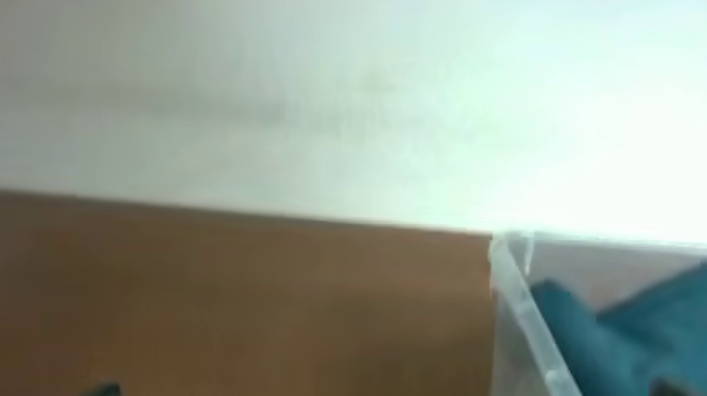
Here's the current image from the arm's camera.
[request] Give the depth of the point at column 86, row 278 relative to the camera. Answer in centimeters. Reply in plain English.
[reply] Approximately 51 cm.
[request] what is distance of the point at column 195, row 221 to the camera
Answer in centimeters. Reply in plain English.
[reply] 64 cm from the camera.
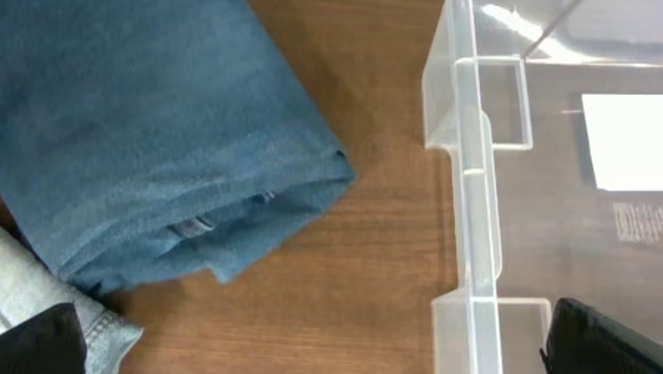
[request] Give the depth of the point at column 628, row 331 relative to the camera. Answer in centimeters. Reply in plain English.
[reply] Approximately 8 cm.
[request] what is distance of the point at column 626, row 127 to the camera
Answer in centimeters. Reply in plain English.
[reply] 35 cm from the camera.
